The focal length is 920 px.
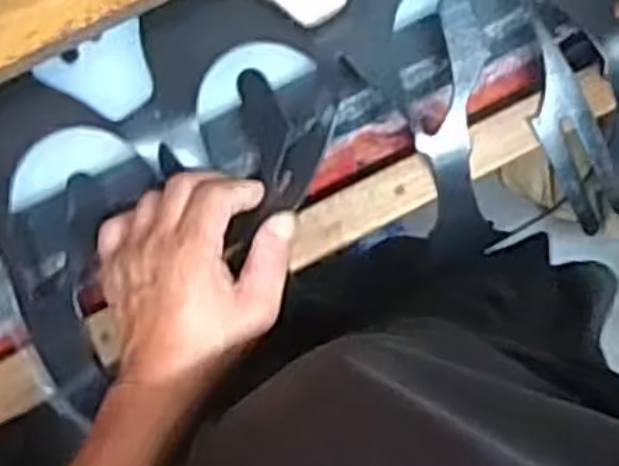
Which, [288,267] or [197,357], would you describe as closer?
[197,357]

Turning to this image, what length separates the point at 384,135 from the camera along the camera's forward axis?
606 millimetres

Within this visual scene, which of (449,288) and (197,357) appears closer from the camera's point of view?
(197,357)

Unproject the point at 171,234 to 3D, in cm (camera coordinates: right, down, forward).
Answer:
(-7.8, 0.1, 53.3)

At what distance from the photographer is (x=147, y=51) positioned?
57.9cm

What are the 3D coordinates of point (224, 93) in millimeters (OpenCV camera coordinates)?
(-53, -87, 582)

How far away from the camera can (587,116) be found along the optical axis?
23.10 inches

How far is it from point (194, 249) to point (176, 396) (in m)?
0.083

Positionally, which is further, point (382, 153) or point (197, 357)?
point (382, 153)

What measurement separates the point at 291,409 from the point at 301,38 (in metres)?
0.244

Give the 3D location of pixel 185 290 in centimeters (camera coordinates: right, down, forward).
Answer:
(-7.0, 3.2, 52.3)

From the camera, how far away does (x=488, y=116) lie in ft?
1.906

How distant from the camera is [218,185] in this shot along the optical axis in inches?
21.64

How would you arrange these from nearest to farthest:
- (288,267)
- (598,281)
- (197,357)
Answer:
1. (197,357)
2. (288,267)
3. (598,281)

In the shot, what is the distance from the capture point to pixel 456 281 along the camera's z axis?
2.009 feet

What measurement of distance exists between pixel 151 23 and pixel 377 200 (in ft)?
0.578

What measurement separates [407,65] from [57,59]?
21.7 cm

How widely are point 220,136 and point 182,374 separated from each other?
0.555 ft

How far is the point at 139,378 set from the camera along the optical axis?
52.1 centimetres

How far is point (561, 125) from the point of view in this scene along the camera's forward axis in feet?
1.912

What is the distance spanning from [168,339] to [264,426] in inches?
4.06

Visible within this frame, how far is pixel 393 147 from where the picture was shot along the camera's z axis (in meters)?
0.609

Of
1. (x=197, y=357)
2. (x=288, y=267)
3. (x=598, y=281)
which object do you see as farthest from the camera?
(x=598, y=281)
